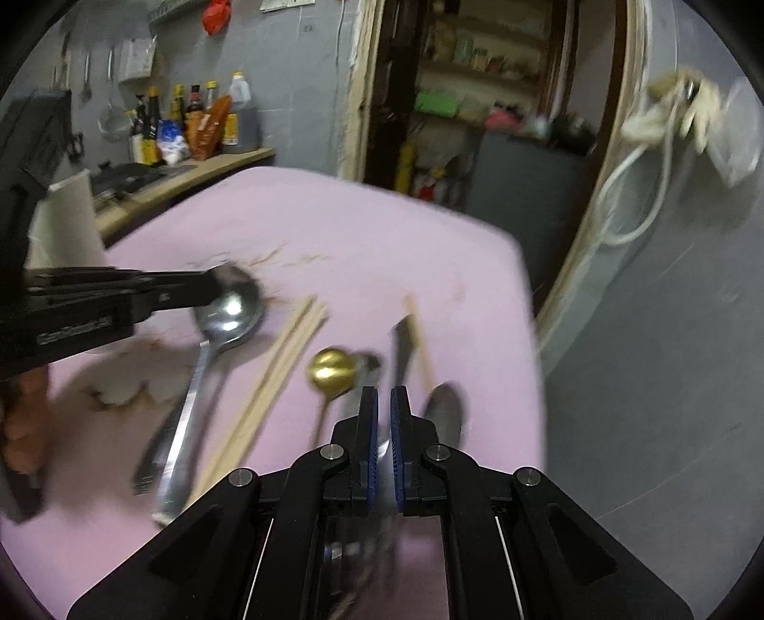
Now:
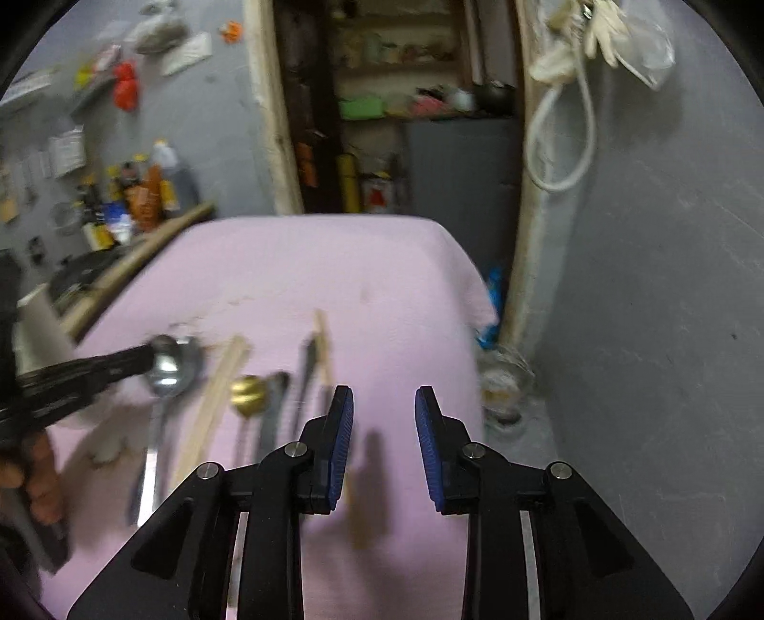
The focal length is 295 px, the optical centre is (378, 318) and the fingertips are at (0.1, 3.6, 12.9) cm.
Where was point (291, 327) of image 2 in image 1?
[378, 304]
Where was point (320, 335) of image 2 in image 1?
[414, 322]
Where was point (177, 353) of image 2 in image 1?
[249, 296]
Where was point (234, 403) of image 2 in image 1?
[314, 375]
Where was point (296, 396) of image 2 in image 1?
[389, 382]
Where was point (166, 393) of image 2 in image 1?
[221, 341]
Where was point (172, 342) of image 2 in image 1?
[246, 280]
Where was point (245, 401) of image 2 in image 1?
[329, 376]
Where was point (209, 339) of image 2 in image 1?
[278, 290]
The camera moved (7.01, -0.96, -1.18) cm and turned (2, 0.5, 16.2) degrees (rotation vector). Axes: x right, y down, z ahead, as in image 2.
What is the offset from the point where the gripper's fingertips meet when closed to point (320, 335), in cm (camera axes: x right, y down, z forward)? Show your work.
Match in image 1: (414, 322)
Lens distortion: small
With the camera's turn undone = (414, 322) rotated by (-2, -0.5, -16.2) degrees = (413, 322)
Parallax in x = 413 - 320 = 93 px
Pixels from centre = 413 - 378 = 35 px
Depth = (focal length · move right - pixels from centre · move ahead) / parallax = (295 · 7.01 - 35 · (-1.18)) / 93 = (2067.95 - (-41.3)) / 93 = 2109.25 / 93 = 22.7 cm
Right of the camera ≈ -4.6 cm
Down from the camera ≈ 1.4 cm
Offset = (right, down, depth) - fingertips = (-4.6, 1.4, 22.7) - (0.1, 3.6, 12.9) = (-4.7, -2.2, 9.8) cm
Between the fingers? no
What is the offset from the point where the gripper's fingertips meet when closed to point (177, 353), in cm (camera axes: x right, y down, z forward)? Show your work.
Match in image 1: (249, 296)
Lens distortion: too large to triangulate
Depth by eye ≈ 18.0 cm
Right of the camera ≈ -15.0 cm
Down from the camera ≈ 2.6 cm
Offset = (right, down, depth) - fingertips = (-15.0, 2.6, 18.0) - (0.1, 3.6, 12.9) = (-15.1, -1.0, 5.1) cm
Between the fingers? no
